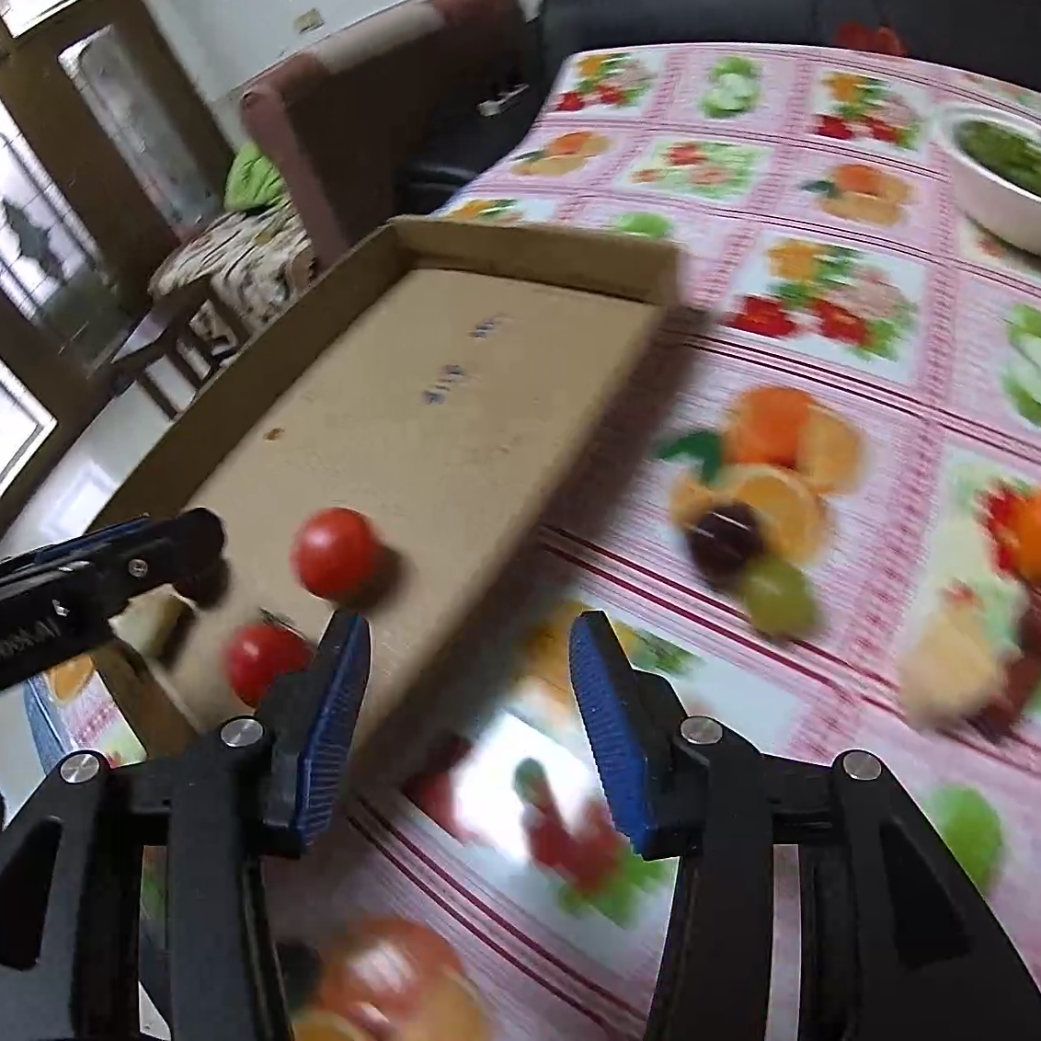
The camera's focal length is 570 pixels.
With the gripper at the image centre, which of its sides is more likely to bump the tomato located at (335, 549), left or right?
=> Left.
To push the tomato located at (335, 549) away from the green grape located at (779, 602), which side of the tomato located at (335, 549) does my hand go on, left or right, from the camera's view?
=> Right.
